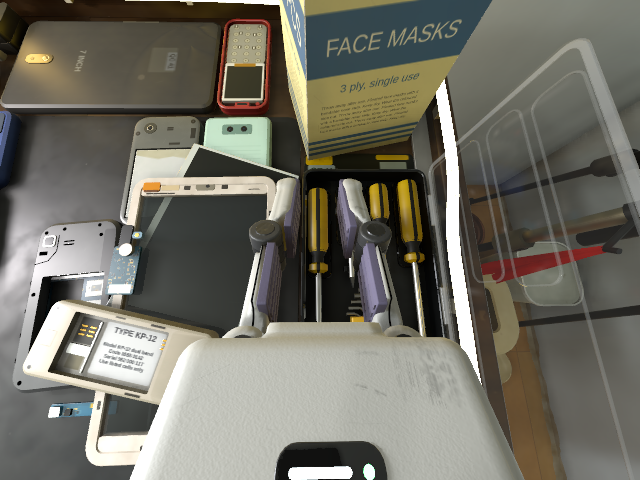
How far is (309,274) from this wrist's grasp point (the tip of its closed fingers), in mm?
61

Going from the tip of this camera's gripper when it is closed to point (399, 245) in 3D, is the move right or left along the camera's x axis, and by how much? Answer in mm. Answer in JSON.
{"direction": "right", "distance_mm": 65}

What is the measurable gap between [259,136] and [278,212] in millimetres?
118

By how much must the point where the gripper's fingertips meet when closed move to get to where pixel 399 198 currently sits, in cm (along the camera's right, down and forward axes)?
(6.5, -1.5, 4.8)

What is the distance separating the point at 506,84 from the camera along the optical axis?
53.8 centimetres

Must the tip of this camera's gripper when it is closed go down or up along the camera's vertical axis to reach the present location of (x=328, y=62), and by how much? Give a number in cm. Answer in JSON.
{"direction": "up", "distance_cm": 7.6}

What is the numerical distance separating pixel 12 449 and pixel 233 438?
0.773 feet

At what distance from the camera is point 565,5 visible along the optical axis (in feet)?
1.284

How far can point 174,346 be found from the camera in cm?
14.0

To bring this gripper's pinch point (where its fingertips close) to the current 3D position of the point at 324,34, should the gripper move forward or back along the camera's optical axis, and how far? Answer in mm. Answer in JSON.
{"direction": "back", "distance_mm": 29}

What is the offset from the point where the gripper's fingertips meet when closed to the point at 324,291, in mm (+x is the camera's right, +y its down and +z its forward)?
(4, 58, 39)

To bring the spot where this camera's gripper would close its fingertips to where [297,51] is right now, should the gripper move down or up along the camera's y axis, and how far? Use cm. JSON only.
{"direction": "up", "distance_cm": 9.1}

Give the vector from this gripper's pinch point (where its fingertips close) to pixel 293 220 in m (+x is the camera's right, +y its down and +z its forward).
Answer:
(-0.013, 0.009, -0.024)

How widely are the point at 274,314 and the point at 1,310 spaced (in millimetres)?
233

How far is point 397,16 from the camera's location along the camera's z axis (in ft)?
0.350

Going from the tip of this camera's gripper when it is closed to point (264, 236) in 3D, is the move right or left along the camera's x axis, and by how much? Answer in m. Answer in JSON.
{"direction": "left", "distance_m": 0.024}

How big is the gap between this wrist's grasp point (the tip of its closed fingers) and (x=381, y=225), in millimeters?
43

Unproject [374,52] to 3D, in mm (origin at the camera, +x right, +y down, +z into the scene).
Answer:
(29, -100, 121)

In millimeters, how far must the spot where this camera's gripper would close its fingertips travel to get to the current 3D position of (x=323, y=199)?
45

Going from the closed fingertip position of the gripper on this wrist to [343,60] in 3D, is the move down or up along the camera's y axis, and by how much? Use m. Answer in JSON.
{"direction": "up", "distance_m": 0.078}
